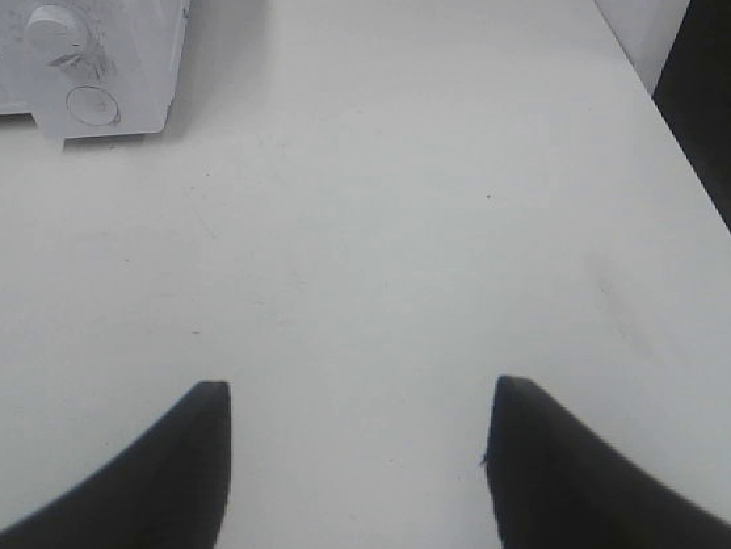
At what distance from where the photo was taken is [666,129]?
525 millimetres

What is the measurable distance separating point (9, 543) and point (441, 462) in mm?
313

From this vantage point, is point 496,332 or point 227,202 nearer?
point 496,332

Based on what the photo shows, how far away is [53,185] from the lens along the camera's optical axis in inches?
19.68

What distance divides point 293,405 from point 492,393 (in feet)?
0.38

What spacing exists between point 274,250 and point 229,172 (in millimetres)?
89

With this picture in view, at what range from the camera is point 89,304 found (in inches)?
17.04

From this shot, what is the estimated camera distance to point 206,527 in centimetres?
10.4

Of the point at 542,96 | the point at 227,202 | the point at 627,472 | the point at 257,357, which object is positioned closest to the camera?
the point at 627,472

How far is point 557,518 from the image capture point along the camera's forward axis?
91 mm

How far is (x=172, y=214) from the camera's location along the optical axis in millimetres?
479

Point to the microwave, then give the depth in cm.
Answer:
(99, 43), 44.4 cm

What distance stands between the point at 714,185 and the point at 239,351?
1.59 metres

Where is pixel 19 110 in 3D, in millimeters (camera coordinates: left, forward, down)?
(257, 486, -121)

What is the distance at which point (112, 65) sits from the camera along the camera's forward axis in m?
0.46

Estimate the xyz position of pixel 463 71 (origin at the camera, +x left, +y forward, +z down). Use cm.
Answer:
(-8.7, 57.6, -17.9)

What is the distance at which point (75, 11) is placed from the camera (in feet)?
1.39

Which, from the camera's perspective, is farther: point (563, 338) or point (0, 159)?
point (0, 159)
